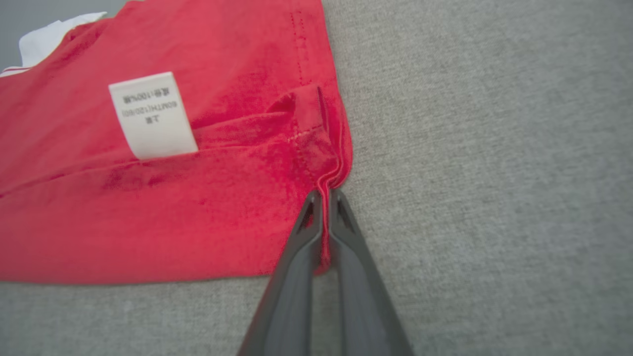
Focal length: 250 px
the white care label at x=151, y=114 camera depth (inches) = 3.7
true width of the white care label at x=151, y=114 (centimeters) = 2.6
